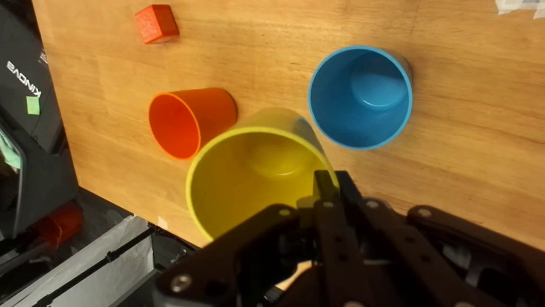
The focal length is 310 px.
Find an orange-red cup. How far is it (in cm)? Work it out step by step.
Pixel: (203, 117)
Opposite edges: (156, 140), (221, 89)
Apparent span = sqrt((221 - 156)**2 + (140 - 89)**2) = 83 px
Actual span ~ 9.8 cm
Distance = focal length * actual span / apparent span = 310 * 9.8 / 83 = 36.6 cm
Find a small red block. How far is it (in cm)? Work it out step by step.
Pixel: (156, 21)
Opposite edges: (140, 29), (174, 17)
Apparent span = sqrt((174 - 140)**2 + (29 - 17)**2) = 36 px
Actual span ~ 4.4 cm
Distance = focal length * actual span / apparent span = 310 * 4.4 / 36 = 37.9 cm
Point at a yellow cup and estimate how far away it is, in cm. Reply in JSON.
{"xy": [254, 165], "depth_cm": 23.5}
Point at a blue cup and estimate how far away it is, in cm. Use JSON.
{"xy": [360, 90], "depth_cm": 30.6}
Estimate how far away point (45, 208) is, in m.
1.94
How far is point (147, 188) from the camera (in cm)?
55.6
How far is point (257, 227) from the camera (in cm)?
11.0
